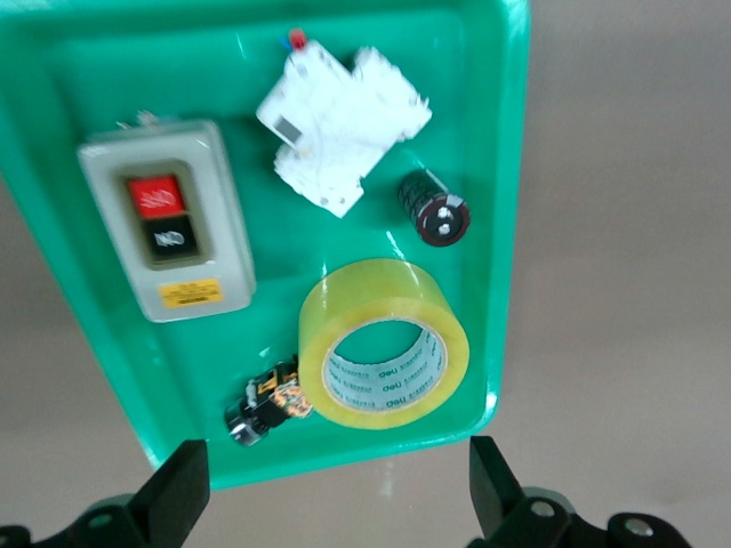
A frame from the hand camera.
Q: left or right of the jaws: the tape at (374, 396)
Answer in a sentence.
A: Measured against the claw, the tape at (374, 396) lies right.
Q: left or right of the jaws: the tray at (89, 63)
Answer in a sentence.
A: Measured against the claw, the tray at (89, 63) lies left.
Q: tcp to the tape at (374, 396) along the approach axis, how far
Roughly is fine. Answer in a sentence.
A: Along the gripper's pointing direction, the tape at (374, 396) lies ahead of the fingertips by 15 centimeters.
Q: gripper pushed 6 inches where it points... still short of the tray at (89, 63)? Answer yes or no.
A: No
